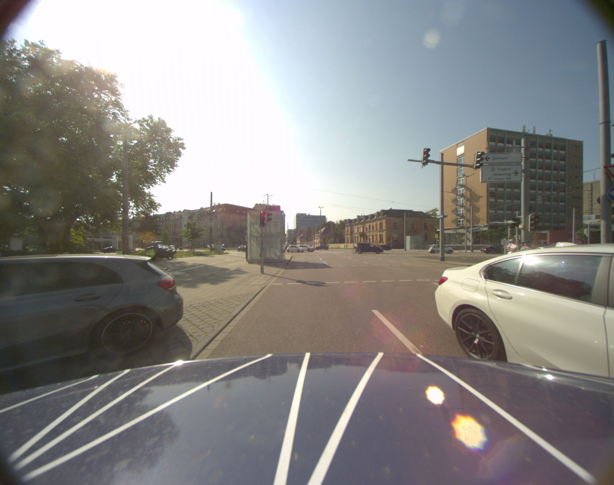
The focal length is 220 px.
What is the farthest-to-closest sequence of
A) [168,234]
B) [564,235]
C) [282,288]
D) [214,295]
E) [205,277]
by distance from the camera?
[564,235], [168,234], [205,277], [282,288], [214,295]

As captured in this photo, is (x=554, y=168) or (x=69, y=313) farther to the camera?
(x=554, y=168)

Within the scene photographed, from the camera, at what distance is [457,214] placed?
76.0m

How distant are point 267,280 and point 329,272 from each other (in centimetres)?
378

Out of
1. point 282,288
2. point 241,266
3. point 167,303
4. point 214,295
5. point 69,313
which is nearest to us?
point 69,313

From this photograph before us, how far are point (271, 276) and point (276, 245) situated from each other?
9.41m

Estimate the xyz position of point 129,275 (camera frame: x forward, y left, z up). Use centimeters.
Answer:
(318, 263, -45)

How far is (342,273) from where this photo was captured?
1156 centimetres

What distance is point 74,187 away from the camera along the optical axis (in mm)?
15376

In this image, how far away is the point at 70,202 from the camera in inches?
624

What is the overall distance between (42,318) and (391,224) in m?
78.4

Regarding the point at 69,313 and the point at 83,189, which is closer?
the point at 69,313

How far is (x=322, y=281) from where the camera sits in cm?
943

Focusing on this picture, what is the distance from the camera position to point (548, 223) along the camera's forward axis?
7431cm

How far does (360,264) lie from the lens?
52.4 ft

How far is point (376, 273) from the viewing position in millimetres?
11090

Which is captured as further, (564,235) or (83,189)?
(564,235)

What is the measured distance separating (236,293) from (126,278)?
4443mm

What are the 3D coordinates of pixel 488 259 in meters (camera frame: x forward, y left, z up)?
(2.87, -2.40, -0.19)

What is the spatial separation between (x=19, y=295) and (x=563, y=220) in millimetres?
118847

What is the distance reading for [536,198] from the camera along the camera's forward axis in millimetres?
72451

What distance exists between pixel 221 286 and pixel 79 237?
44.8 m

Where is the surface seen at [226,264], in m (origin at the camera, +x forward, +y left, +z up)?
(17.66, 6.72, -1.59)
